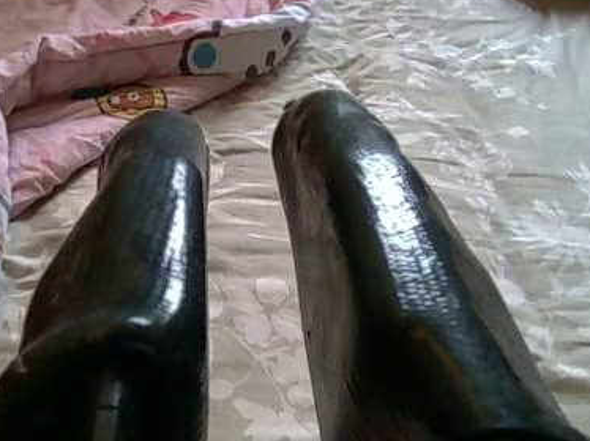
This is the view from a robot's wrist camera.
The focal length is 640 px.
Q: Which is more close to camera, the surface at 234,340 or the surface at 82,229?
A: surface at 82,229
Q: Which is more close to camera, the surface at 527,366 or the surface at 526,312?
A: surface at 527,366
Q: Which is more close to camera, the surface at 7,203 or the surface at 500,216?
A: surface at 7,203
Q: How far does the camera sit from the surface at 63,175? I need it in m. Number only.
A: 0.570
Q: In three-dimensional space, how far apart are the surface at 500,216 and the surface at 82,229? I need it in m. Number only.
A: 0.582
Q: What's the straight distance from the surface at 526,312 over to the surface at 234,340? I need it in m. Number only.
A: 0.246
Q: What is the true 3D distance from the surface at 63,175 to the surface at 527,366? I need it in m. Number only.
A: 0.549
